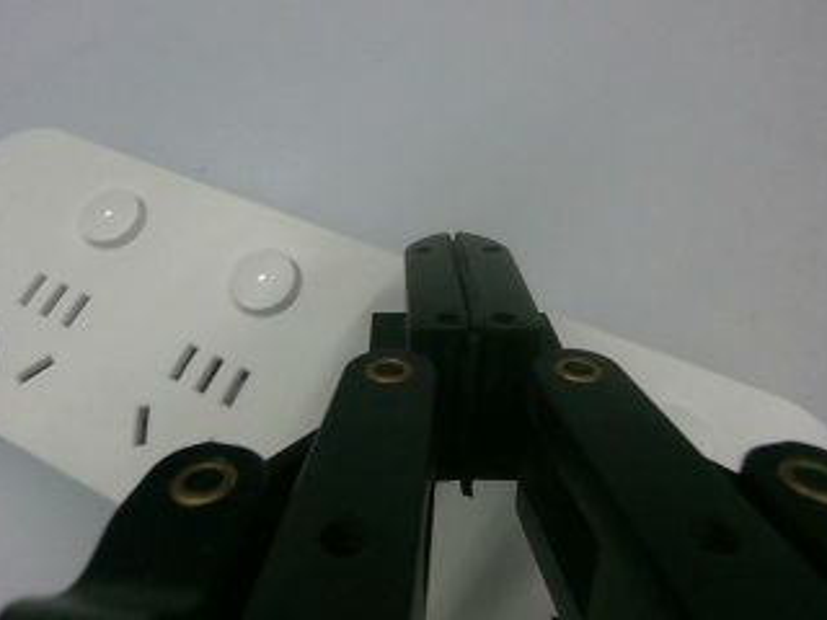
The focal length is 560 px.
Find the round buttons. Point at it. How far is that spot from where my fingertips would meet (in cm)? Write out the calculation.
Where the fingertips would meet: pixel (438, 285), depth ≈ 10.8 cm
Round buttons: pixel (264, 280), depth ≈ 11.8 cm
Forward = object depth - fingertip depth = 11.8 - 10.8 = 1.0 cm
Right of the fingertips ≈ -3.6 cm
Down from the fingertips ≈ -0.2 cm
Total distance = sqrt(forward^2 + right^2 + down^2) = sqrt(1.0^2 + (-3.6)^2 + (-0.2)^2) = 3.7 cm
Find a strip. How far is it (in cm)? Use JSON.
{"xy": [99, 321], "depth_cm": 12.0}
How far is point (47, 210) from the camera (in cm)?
13.2
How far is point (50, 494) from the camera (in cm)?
13.6
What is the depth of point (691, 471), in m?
0.057
